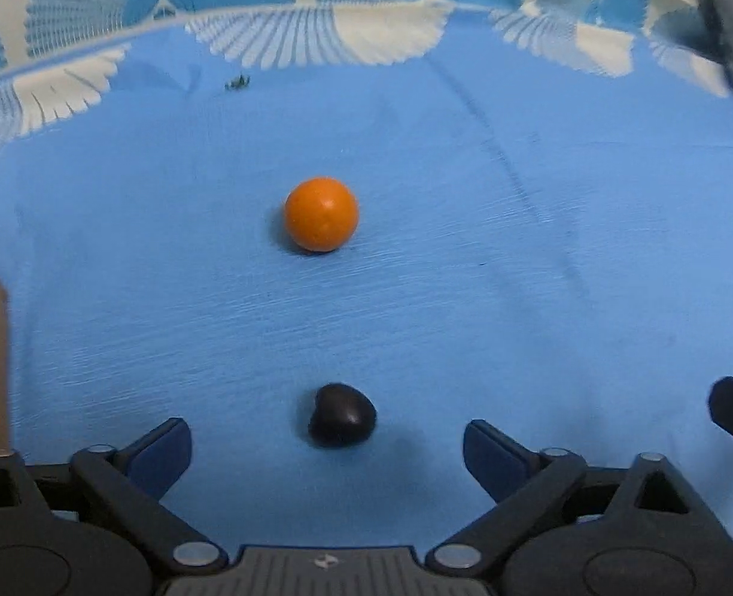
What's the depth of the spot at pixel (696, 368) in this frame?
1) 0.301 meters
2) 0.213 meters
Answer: 2)
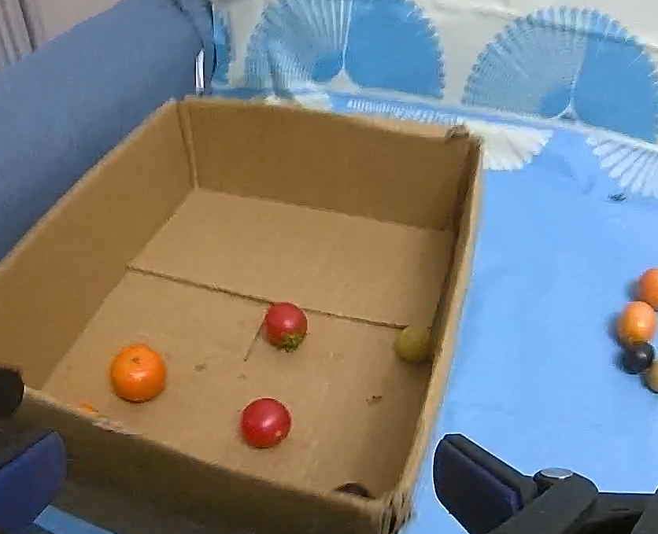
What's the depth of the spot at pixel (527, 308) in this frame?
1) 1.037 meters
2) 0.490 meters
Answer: 2)
